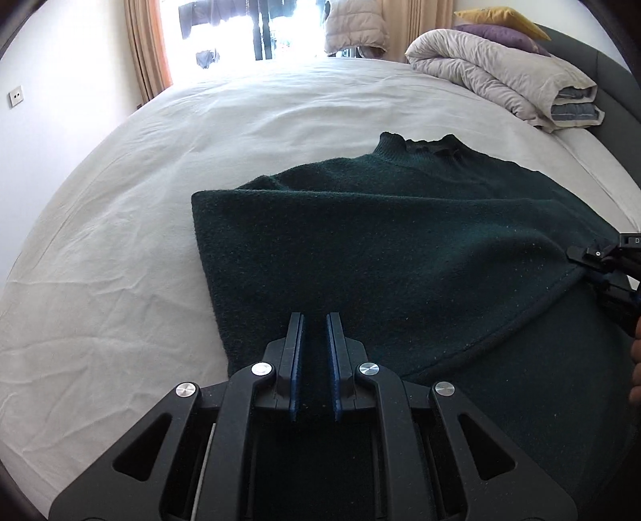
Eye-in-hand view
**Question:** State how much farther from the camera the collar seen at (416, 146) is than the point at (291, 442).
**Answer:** approx. 16.2 centimeters

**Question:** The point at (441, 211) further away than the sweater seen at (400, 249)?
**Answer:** yes

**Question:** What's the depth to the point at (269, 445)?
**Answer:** approx. 8.5 centimeters

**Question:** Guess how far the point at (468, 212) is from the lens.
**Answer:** approx. 17.6 centimeters

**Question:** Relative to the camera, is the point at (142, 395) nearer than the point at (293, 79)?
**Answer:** yes

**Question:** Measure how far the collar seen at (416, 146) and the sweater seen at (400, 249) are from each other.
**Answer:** approx. 16.8 centimeters

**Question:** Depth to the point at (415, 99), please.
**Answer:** approx. 44.8 centimeters

